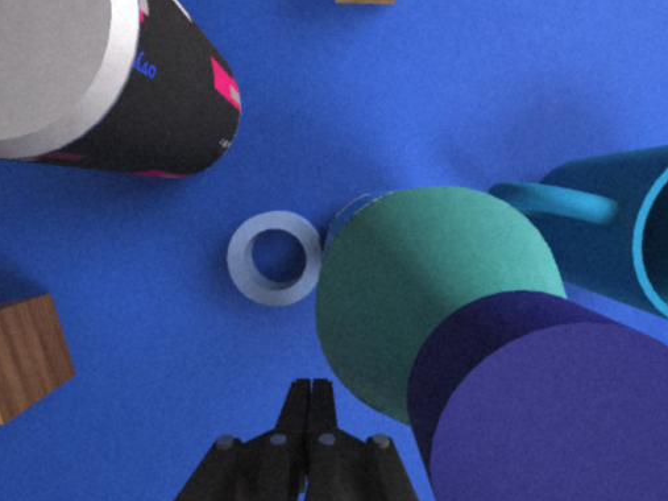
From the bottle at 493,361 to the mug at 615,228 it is 13.4 cm.
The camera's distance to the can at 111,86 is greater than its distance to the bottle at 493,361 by 5.6 cm.
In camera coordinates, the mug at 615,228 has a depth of 13.7 cm.
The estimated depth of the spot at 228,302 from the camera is 21.2 cm.
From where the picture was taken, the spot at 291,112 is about 19.7 cm away.
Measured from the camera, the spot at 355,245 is 8.1 cm away.
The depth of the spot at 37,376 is 19.2 cm.
